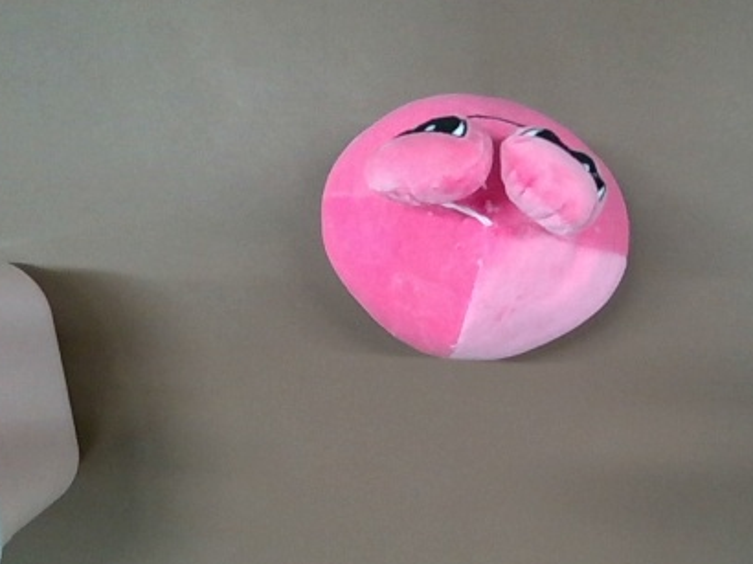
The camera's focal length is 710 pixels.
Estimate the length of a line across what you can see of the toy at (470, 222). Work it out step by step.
Real span ≈ 17.6 cm
Edge pixels: (373, 125), (573, 325)
Span in pixels = √((573 − 373)² + (325 − 125)²) = 283 px
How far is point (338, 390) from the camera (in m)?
0.53
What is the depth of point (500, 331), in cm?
41.2
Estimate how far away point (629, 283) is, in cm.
49.8
